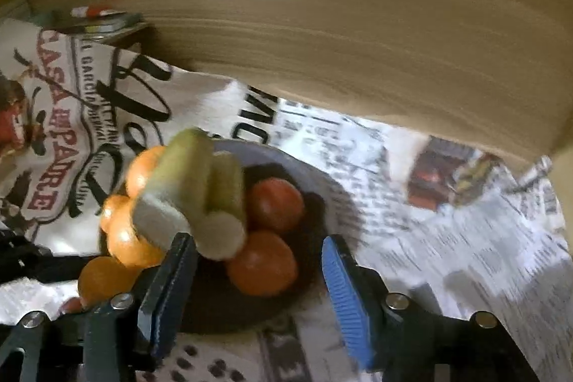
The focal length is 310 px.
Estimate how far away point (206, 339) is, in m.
0.189
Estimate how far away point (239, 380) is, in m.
0.171
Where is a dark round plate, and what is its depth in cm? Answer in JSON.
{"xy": [216, 307], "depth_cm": 20.2}
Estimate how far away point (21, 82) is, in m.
0.302
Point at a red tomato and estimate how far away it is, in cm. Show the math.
Location: (264, 268)
Opposite edges: (239, 290), (286, 243)
Size in pixels = √((286 − 239)² + (290 − 243)²) = 66 px
Physical size ≈ 4.4 cm
Distance = focal length × physical size / size in pixels = 310 × 4.4 / 66 = 20.7 cm
